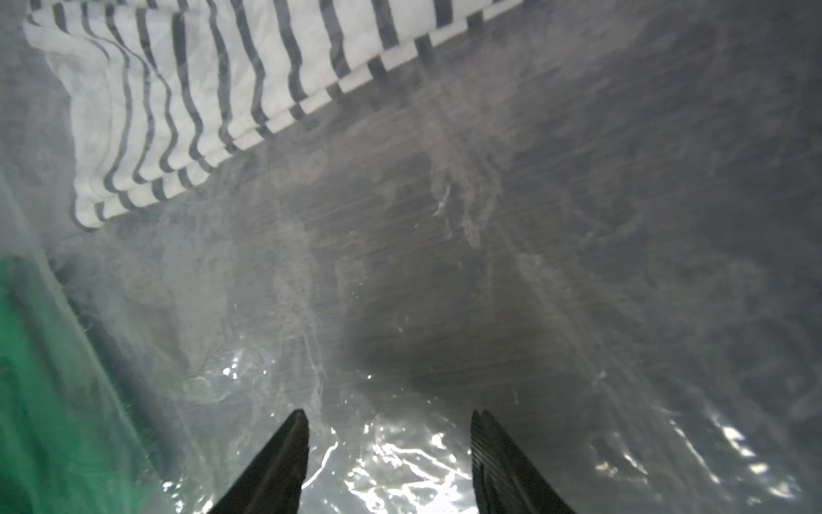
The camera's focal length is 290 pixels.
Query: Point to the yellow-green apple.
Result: not in frame
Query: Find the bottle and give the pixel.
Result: not in view
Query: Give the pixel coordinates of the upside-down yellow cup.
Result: not found
